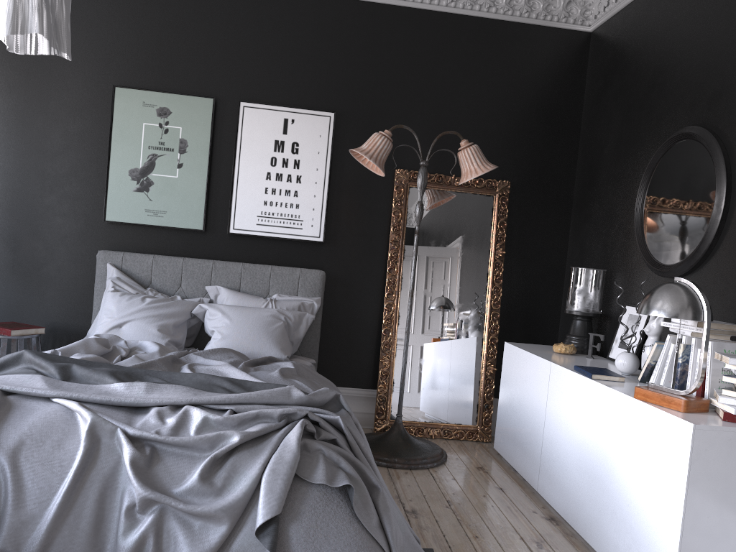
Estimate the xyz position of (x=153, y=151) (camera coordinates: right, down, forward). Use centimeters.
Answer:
(-170, -109, 506)

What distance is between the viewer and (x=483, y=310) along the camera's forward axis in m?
5.34

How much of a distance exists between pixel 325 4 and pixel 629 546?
4.44 meters

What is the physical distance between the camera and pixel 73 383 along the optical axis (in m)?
3.00

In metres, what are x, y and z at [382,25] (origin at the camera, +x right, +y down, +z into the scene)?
(0.12, -2.16, 5.24)

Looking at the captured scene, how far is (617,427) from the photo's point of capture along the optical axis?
316 cm

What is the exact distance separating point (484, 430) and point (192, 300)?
2.59m

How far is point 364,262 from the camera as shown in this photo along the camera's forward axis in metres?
5.34

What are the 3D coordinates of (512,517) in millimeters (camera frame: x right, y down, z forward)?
(841, 1337, 3718)

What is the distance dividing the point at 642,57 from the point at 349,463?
142 inches

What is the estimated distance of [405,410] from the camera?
17.2ft

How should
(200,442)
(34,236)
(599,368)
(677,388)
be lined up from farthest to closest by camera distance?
(34,236) > (599,368) > (677,388) > (200,442)

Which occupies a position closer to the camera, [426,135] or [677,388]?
[677,388]

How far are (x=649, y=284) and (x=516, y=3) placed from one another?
266cm

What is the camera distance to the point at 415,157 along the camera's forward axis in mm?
5331

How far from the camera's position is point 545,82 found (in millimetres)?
5411

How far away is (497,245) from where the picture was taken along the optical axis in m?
5.36

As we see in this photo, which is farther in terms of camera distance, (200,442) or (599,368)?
(599,368)

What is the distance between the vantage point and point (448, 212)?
5.34 m

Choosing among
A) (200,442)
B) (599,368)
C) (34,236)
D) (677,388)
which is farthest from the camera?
(34,236)

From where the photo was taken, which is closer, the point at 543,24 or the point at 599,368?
the point at 599,368

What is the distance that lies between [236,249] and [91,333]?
127 centimetres

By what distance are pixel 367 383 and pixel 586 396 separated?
225 centimetres
